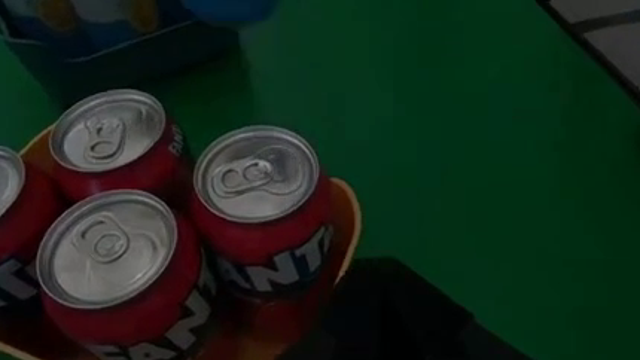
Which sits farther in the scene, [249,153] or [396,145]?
[396,145]

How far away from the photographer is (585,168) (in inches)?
14.49

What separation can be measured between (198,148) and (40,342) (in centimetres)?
19.8

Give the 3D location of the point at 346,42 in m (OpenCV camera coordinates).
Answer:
(0.026, -0.135, 0.479)

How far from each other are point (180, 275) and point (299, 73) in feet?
0.977

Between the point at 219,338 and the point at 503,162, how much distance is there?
250 millimetres

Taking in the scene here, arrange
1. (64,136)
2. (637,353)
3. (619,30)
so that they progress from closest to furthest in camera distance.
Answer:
(64,136) < (637,353) < (619,30)

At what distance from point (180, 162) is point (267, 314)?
8.9cm

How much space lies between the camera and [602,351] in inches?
11.01

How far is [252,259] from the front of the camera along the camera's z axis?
0.206 m

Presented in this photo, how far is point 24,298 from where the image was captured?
0.736ft

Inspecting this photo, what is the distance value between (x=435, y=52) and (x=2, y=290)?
0.394m

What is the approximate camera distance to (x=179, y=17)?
457 mm

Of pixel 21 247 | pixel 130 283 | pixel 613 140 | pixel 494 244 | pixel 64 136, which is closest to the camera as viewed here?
pixel 130 283

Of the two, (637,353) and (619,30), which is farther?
(619,30)

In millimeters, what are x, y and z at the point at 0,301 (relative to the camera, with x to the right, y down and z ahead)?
(-147, 56, 220)

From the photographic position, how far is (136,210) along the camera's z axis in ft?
0.664

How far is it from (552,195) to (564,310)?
0.300 feet

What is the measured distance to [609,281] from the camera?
0.308 meters

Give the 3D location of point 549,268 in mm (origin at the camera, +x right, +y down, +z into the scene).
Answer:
(153, 59, 316)

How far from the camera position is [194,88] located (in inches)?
17.50

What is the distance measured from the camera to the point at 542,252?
323 millimetres

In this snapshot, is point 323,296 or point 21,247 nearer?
point 21,247
